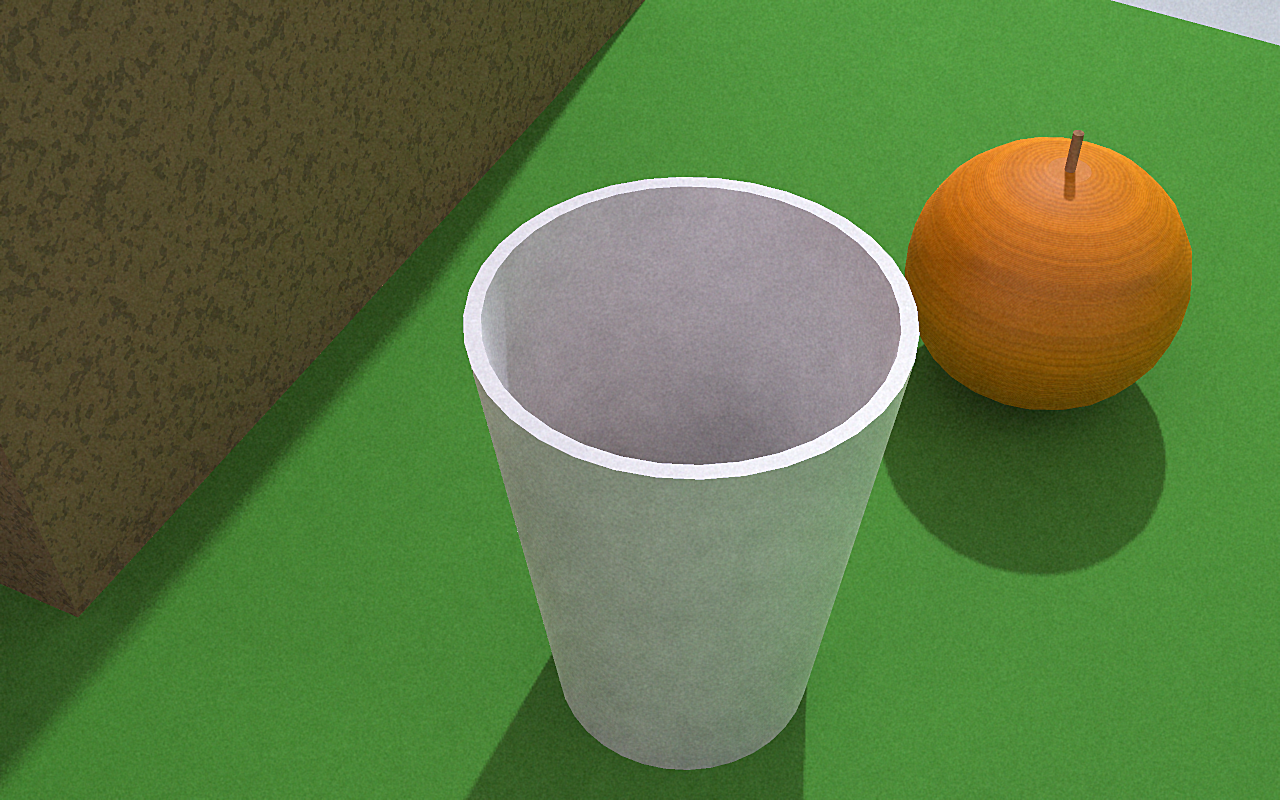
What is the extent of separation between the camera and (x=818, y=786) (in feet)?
0.989

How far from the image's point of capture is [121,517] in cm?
33.7

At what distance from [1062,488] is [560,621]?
14.2 cm

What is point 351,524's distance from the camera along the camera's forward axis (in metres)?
0.352

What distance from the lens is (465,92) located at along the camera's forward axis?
0.425 meters

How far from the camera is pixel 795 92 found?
18.97 inches

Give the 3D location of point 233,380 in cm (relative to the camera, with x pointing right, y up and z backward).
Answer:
(-9.9, 0.5, -36.1)

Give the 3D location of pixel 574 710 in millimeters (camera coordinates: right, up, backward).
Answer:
(-14, -65, -311)

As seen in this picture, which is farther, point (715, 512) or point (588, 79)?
point (588, 79)

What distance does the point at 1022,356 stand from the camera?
1.126 feet

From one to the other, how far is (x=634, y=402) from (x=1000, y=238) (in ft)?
0.317

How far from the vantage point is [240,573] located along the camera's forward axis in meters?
0.342

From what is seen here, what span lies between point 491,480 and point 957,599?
114 millimetres

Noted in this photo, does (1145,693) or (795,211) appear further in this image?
(1145,693)

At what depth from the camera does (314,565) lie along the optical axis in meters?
0.343

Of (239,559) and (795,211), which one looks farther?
(239,559)

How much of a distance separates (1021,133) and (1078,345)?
5.73 inches

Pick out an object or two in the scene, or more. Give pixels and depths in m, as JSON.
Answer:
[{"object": "cup", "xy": [692, 377], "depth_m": 0.305}]
